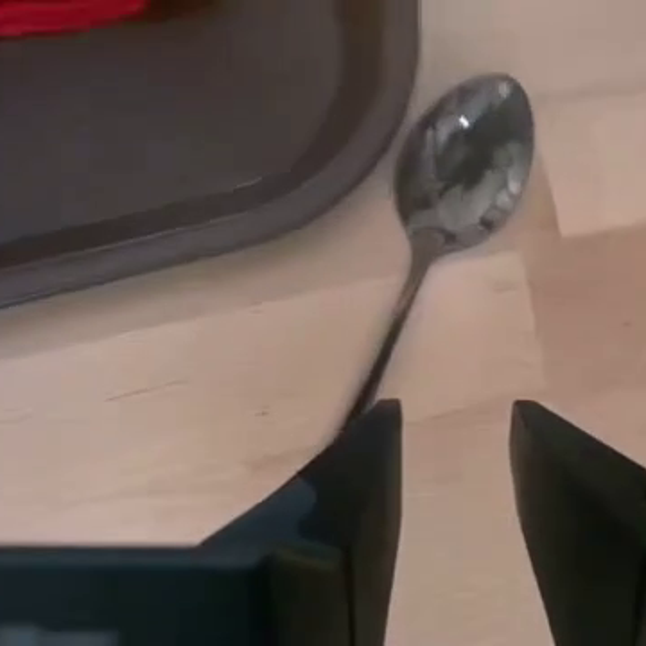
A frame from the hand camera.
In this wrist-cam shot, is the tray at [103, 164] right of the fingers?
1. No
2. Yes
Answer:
1
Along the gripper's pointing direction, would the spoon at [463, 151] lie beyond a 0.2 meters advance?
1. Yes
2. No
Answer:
2
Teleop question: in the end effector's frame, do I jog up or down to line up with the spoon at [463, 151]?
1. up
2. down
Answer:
1
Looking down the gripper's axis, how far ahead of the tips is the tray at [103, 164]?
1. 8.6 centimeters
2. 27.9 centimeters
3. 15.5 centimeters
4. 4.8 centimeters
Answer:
1
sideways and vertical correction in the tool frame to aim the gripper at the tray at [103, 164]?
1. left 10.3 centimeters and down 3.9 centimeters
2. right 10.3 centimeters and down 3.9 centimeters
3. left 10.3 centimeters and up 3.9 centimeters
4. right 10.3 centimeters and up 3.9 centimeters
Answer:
3
